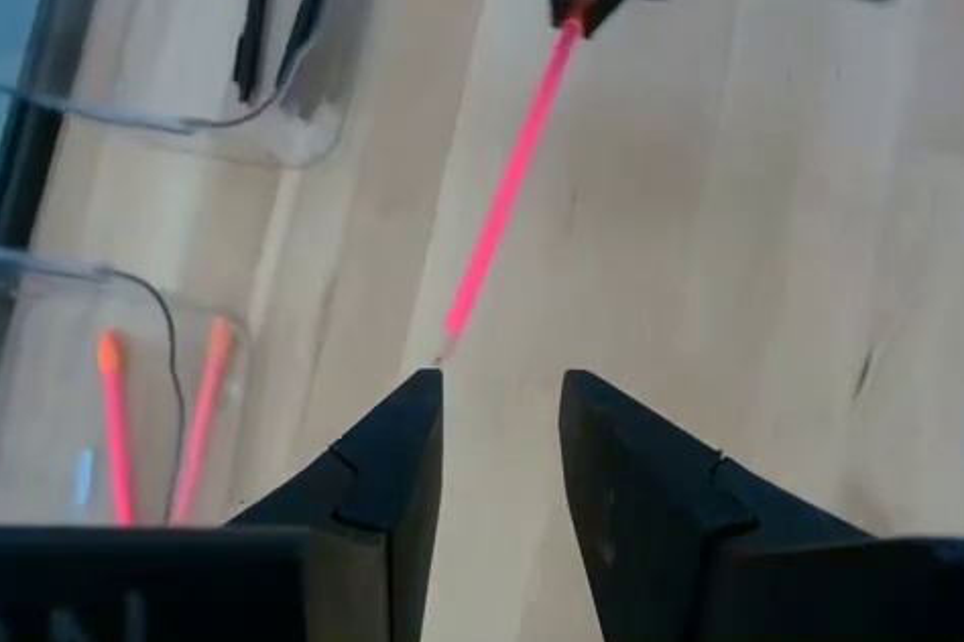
Question: Need to align with the pink pencil @ (572, 29): what's my horizontal and vertical correction? Roughly is fine.
Answer: Slide 0.05 metres to the right and 0.07 metres up.

Question: if the hand moves 0.4 metres straight ahead, does it still fall short of the pink pencil @ (572, 29)
(Y/N)
Answer: N.

